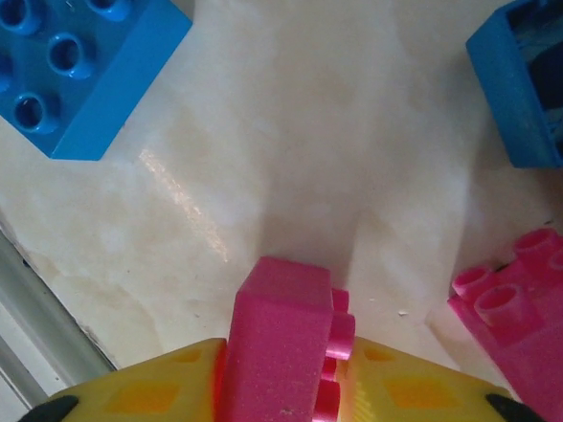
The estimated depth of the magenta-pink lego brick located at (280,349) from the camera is 0.075 m.
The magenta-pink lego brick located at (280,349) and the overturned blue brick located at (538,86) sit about 0.076 m from each other.
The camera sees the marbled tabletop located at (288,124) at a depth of 0.099 m.
